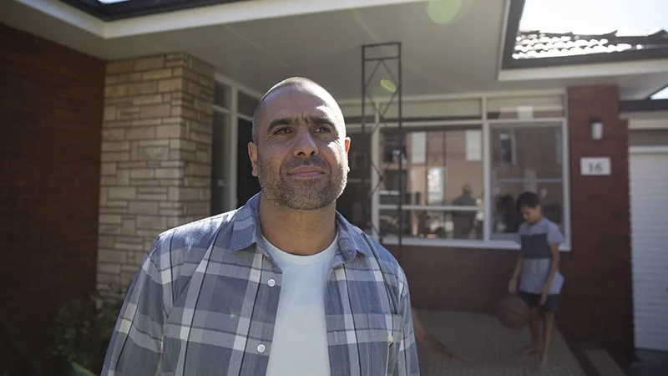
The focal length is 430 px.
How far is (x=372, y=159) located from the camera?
6672mm

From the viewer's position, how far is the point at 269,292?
1.34m

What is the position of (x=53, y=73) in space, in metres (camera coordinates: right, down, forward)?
(-2.57, -1.05, 3.95)

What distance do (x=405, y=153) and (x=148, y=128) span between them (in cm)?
379

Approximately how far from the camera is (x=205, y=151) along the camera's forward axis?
4695mm

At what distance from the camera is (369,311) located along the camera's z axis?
1417 millimetres

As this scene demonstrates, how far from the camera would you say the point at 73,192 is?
4.19 metres

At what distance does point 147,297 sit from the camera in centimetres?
131

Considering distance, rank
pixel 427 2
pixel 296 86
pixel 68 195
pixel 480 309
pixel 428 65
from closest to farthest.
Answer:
pixel 296 86, pixel 427 2, pixel 68 195, pixel 428 65, pixel 480 309

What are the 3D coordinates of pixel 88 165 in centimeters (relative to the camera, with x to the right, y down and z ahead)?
(-248, -23, 436)

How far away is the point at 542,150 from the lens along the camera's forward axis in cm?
607

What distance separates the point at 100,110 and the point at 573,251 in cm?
593

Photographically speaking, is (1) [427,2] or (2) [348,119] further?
(2) [348,119]

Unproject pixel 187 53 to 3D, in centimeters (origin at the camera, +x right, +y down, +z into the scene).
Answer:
(-150, -137, 440)

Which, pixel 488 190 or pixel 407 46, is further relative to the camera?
pixel 488 190

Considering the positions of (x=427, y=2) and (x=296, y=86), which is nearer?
(x=296, y=86)

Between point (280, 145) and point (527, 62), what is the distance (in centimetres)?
468

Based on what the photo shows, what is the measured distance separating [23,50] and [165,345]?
11.9 feet

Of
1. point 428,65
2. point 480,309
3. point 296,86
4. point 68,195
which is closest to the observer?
point 296,86

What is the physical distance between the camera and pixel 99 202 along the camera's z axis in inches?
177

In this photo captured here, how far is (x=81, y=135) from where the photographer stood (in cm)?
426

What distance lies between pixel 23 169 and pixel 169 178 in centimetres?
118

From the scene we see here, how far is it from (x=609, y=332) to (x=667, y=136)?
2.88 metres
